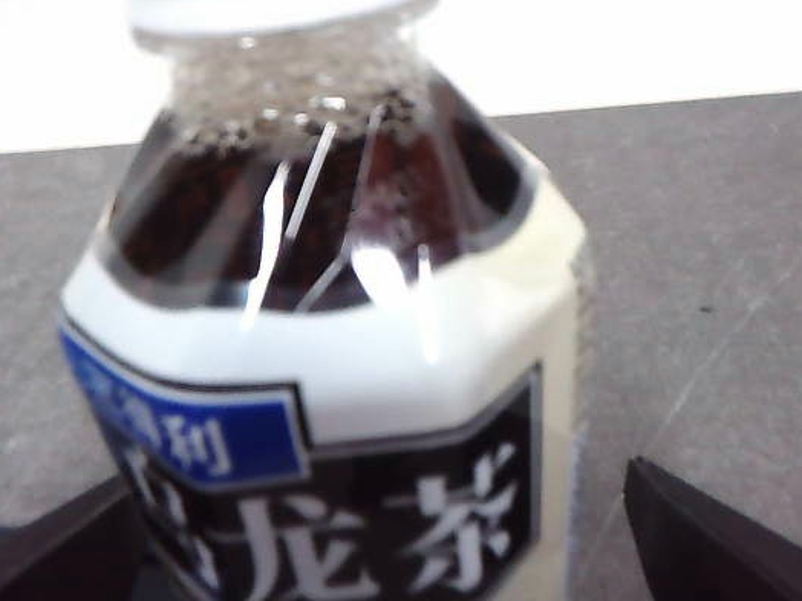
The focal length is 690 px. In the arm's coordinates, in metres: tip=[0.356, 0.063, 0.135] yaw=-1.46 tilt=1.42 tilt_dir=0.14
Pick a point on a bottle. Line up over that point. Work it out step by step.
Bottle: pixel (331, 413)
Spot straight below the gripper: (394, 483)
Error right in the picture ≈ 0.002 m
Error up in the picture ≈ -0.045 m (measured in the arm's xy plane; from this camera angle, the point appears above the landing spot)
Picture right, in the arm's axes = (cos(yaw), sin(yaw)) = (cos(-1.46), sin(-1.46)) = (0.111, -0.994)
Picture up, in the arm's axes = (-sin(yaw), cos(yaw)) = (0.994, 0.111)
Move = error right × picture right + error up × picture up = 0.002 × (0.111, -0.994) + (-0.045) × (0.994, 0.111) = (-0.045, -0.007) m
Goal = tip + move = (0.356, 0.063) + (-0.045, -0.007) = (0.311, 0.056) m
Length of the move = √((-0.045)² + (-0.007)²) = 0.046 m
Lined up already (within 0.02 m)? 0.046 ≥ 0.02, so no
